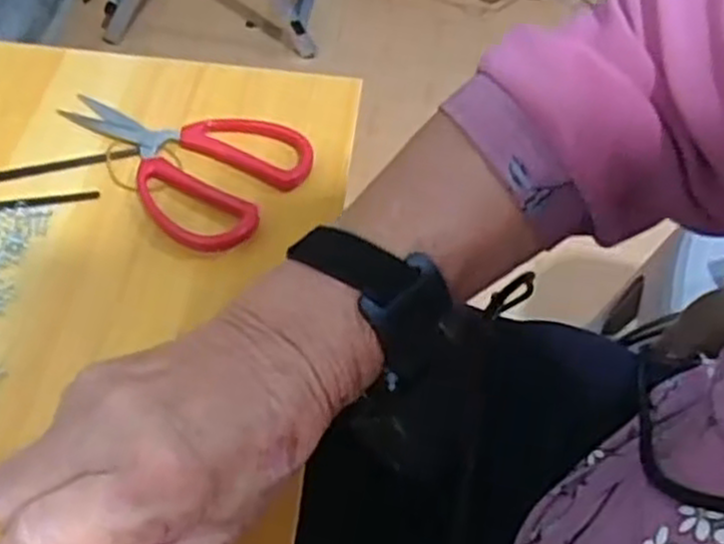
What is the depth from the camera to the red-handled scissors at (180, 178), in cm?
47.2
